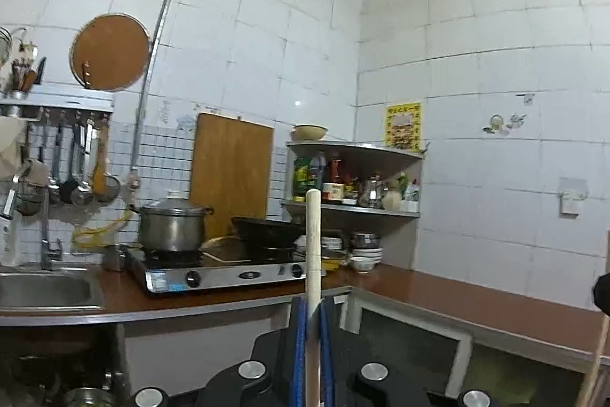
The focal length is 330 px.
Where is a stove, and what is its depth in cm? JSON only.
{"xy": [227, 265], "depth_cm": 107.0}
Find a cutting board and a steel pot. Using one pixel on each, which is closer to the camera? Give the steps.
Cutting board: pixel (230, 169), depth ≈ 152.9 cm
Steel pot: pixel (171, 221), depth ≈ 100.9 cm
Compare the depths: 100.9 < 152.9
Closer to the camera: steel pot
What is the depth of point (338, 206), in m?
1.645
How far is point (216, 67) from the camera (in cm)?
141.8
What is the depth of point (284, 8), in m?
1.613
